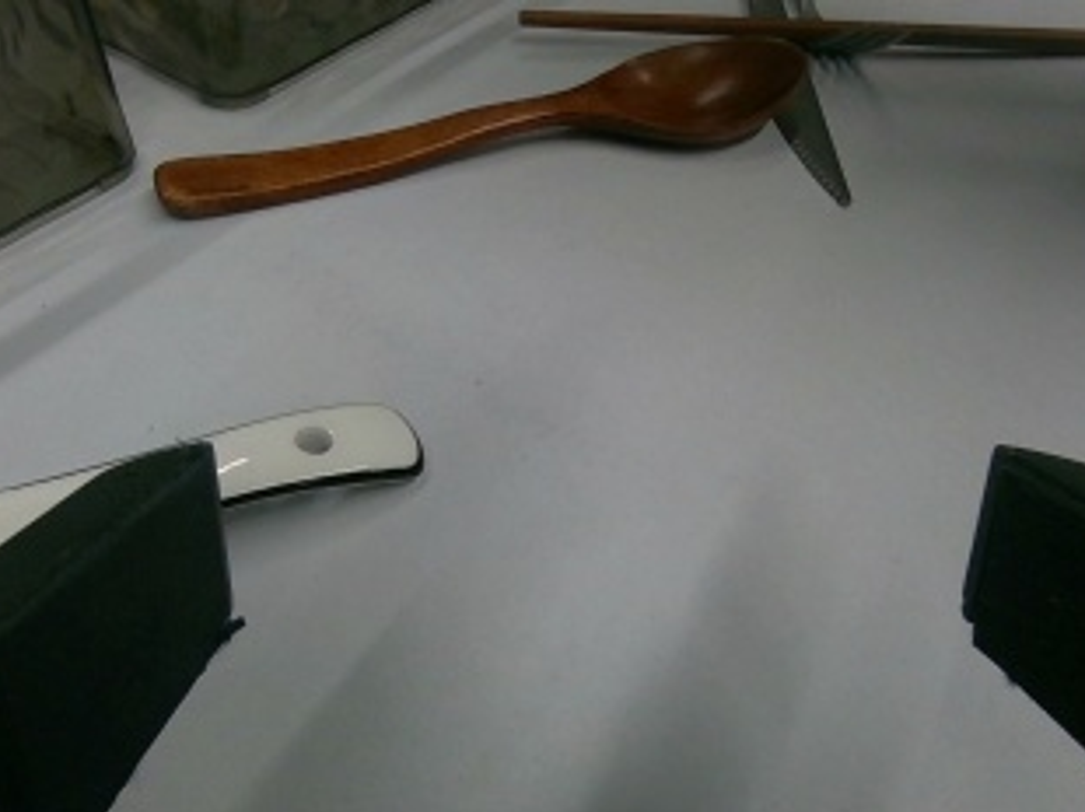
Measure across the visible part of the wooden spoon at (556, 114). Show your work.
Real size ≈ 17.3 cm
Endpoints: (160, 170), (798, 81)
Size in the image = √((798 − 160)² + (170 − 81)²) = 644 px
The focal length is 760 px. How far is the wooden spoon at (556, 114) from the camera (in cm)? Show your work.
Distance from the camera = focal length × real size ÷ size in the image = 760 × 17.3 ÷ 644 = 20.4 cm
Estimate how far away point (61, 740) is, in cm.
5.9
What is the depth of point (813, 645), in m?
0.13
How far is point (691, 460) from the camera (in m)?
0.15
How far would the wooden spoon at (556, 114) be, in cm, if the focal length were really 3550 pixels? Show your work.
Distance from the camera = focal length × real size ÷ size in the image = 3550 × 17.3 ÷ 644 = 95.4 cm
